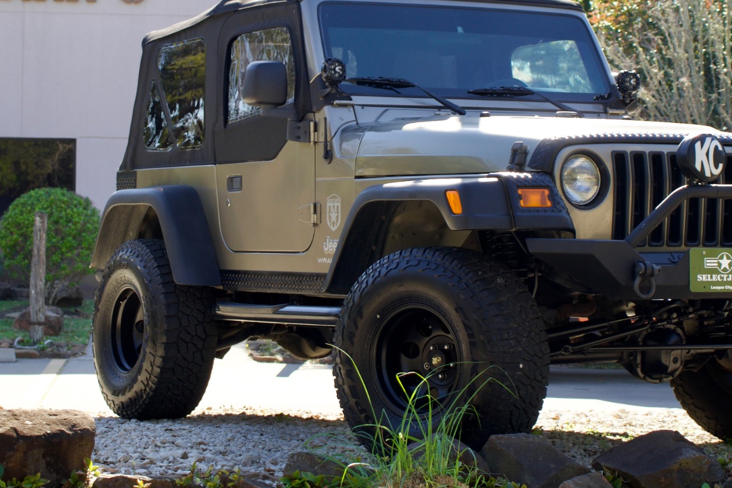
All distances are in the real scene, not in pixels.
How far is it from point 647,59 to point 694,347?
37.1 ft

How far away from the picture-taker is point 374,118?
5547 millimetres

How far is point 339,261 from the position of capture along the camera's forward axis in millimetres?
5314

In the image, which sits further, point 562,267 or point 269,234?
point 269,234

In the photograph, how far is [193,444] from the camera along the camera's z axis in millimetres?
5402

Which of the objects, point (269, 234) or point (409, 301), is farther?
point (269, 234)

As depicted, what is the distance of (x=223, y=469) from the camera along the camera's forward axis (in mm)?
4652

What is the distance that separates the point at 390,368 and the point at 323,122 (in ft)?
4.20

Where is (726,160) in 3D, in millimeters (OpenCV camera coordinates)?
(1507, -348, 4940)

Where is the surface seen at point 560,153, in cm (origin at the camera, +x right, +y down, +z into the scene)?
(77, -36, 465)

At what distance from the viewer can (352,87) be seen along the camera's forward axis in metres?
5.66

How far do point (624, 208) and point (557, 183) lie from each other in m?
0.34

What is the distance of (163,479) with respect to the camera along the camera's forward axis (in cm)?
436

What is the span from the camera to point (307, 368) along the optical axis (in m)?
11.6

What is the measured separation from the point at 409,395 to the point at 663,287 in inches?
44.4

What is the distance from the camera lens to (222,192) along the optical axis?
6.41m

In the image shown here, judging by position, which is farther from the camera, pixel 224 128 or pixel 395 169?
pixel 224 128

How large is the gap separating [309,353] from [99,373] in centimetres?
136

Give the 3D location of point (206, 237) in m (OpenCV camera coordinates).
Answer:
(-0.88, -0.03, 6.45)

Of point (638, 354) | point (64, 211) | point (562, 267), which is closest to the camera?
point (562, 267)

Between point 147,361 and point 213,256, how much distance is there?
0.68 m

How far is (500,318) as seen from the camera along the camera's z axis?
447 centimetres

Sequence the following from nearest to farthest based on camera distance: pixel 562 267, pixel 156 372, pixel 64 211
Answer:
pixel 562 267 < pixel 156 372 < pixel 64 211
